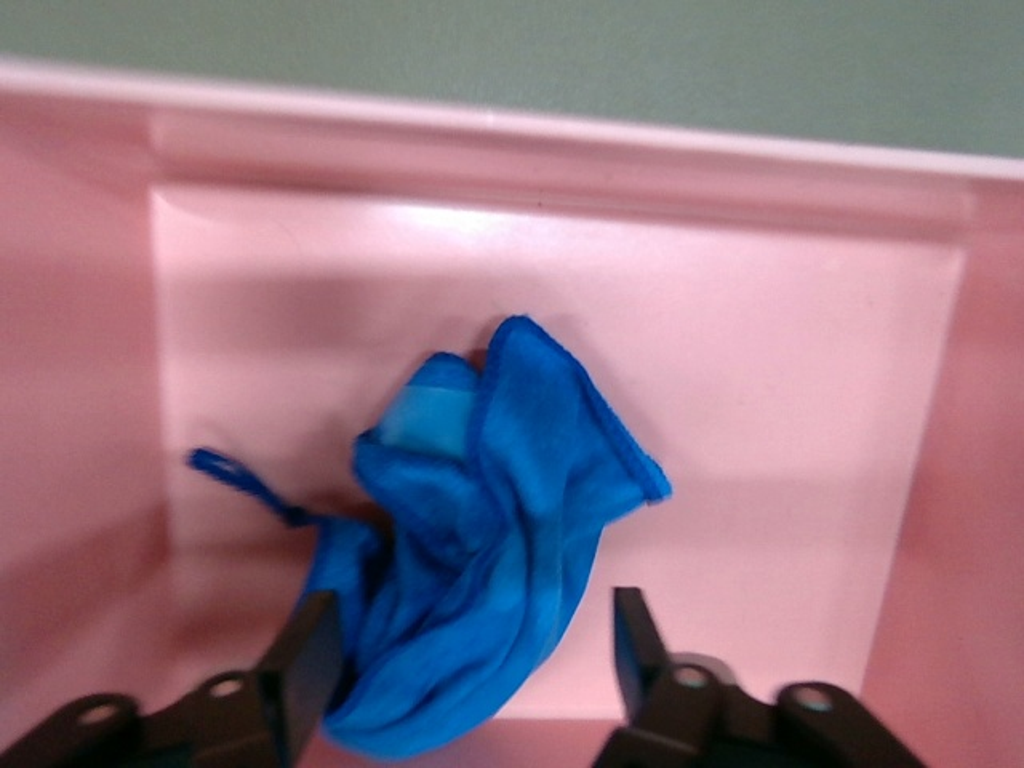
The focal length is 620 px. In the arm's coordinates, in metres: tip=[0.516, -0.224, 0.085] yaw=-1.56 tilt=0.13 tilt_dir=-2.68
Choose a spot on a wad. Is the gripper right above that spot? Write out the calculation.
Wad: at (498, 512)
Spot straight below the gripper: (474, 516)
Gap right in the picture ≈ 0.008 m
Gap up in the picture ≈ 0.001 m
Picture right, in the arm's axes = (cos(yaw), sin(yaw)) = (cos(-1.56), sin(-1.56)) = (0.011, -1.000)
Picture up, in the arm's axes = (-sin(yaw), cos(yaw)) = (1.000, 0.011)
Move = gap right * picture right + gap up * picture up = 0.008 * (0.011, -1.000) + 0.001 * (1.000, 0.011) = (0.001, -0.008) m
Goal = tip + move = (0.516, -0.224) + (0.001, -0.008) = (0.517, -0.232) m
Distance to move = sqrt(0.001^2 + (-0.008)^2) = 0.008 m
Lined up (within 0.02 m)? 0.008 < 0.02, so yes
